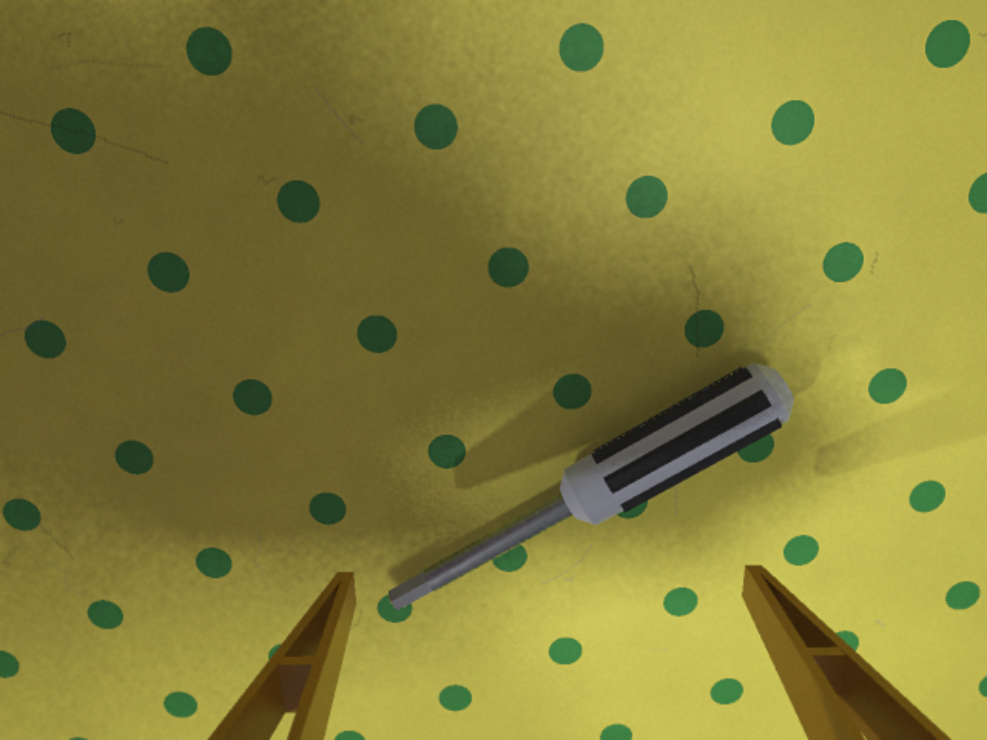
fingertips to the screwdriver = 0.029 metres.
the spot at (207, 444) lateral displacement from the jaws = 0.073 metres left.
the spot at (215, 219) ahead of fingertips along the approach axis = 0.027 metres.
